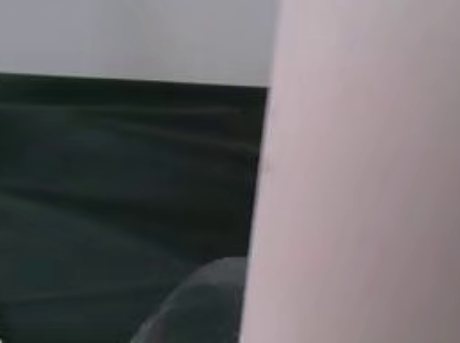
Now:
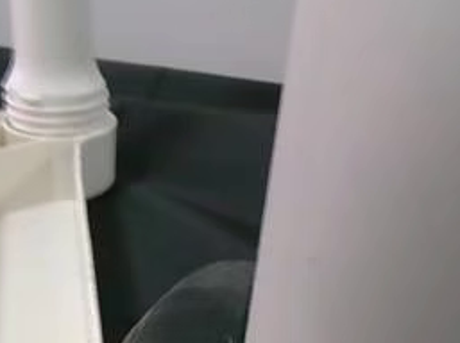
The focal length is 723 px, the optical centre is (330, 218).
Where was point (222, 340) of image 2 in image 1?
on the gripper
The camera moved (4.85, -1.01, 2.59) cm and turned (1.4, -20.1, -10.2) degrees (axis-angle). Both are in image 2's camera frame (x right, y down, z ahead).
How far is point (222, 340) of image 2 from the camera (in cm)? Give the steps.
In image 1: it moves with the camera, so can't triangulate
Depth by eye ≈ 7.0 cm
